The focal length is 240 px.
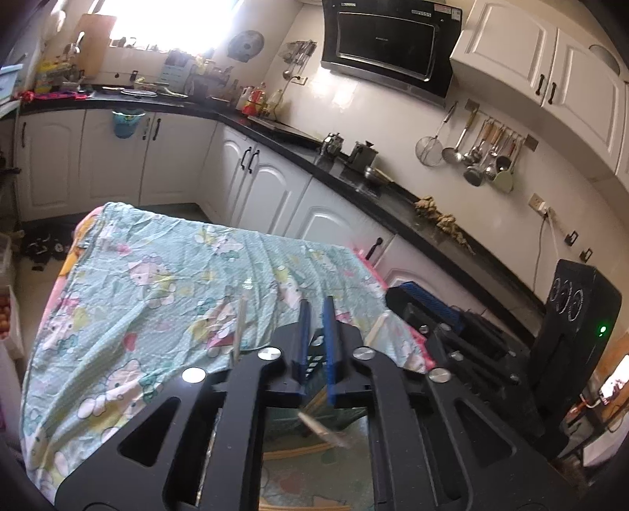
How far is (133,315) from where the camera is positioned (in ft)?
0.905

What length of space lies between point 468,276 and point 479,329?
0.560 metres

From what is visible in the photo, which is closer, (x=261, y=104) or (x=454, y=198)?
(x=454, y=198)

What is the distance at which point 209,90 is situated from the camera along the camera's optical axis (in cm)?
139.0

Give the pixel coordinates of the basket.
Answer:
[314,358]

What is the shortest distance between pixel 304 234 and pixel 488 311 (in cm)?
73.4

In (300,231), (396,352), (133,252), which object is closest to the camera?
(133,252)

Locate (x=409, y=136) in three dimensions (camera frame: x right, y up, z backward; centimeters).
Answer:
(51.6, 62.2, -114.5)

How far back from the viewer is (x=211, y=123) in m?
1.204

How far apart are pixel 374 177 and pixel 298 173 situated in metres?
0.349

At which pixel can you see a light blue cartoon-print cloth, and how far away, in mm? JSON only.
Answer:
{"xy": [157, 283], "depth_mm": 350}

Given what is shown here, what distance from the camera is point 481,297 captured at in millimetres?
582

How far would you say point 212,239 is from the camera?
52.1 centimetres

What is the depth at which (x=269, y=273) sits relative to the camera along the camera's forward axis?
0.510 meters

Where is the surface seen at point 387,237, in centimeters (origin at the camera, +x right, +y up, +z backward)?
(23.6, 4.3, -75.9)

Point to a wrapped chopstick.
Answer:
(322,428)

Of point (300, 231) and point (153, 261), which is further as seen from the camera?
point (300, 231)

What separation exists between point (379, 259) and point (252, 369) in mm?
757

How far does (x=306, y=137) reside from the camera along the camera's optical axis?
3.947 feet

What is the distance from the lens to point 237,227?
1.257 m
